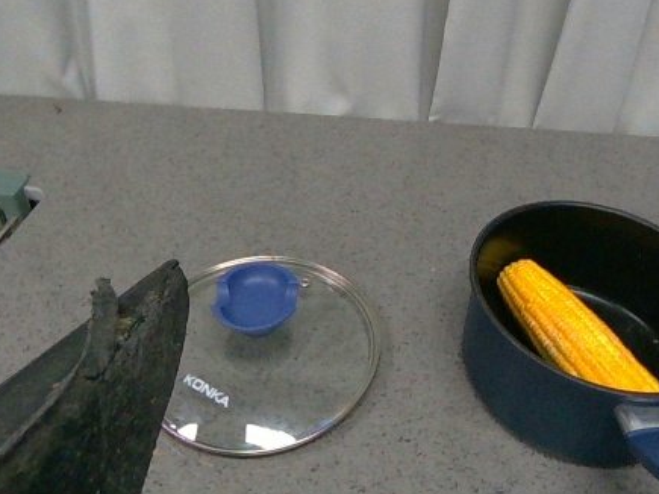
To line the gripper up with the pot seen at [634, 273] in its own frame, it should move 7.1in right and 8.8in down.
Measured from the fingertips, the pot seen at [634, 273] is 15.6in away.
